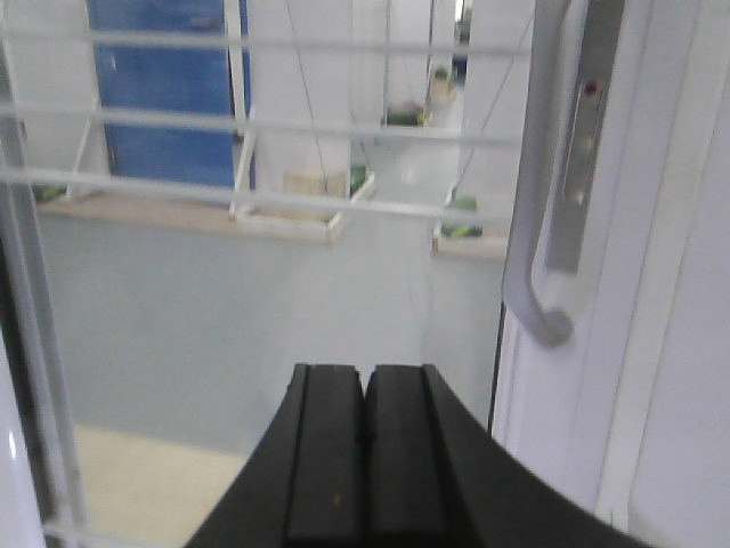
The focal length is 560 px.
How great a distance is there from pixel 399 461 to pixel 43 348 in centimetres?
75.6

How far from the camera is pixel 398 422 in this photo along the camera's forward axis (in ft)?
0.314

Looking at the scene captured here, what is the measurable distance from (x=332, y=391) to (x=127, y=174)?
52.9 centimetres

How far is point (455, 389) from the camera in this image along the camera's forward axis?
0.569 meters

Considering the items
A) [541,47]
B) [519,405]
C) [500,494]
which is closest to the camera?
[500,494]

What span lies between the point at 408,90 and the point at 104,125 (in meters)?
0.304

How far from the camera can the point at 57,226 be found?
2.069ft

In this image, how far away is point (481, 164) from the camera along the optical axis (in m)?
0.477

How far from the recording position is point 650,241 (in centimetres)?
45.9

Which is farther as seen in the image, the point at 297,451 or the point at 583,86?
the point at 583,86

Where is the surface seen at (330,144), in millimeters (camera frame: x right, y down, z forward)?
(-27, -102, 501)

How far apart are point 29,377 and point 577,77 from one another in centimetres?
72.2

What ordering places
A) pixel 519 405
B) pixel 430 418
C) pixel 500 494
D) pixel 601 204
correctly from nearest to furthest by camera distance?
1. pixel 500 494
2. pixel 430 418
3. pixel 601 204
4. pixel 519 405

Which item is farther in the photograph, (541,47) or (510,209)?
(510,209)

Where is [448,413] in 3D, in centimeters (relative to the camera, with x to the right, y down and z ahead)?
(1.5, 2.7, 9.6)

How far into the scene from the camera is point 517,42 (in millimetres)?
450

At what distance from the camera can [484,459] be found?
0.083m

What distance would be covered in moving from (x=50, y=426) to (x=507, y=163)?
2.207 ft

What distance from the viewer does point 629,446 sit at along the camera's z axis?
52.8 cm

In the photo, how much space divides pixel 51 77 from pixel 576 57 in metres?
0.479

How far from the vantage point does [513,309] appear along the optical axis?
464 mm

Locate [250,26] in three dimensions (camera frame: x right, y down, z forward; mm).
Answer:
(-97, -205, 499)

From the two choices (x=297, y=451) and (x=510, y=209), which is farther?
(x=510, y=209)
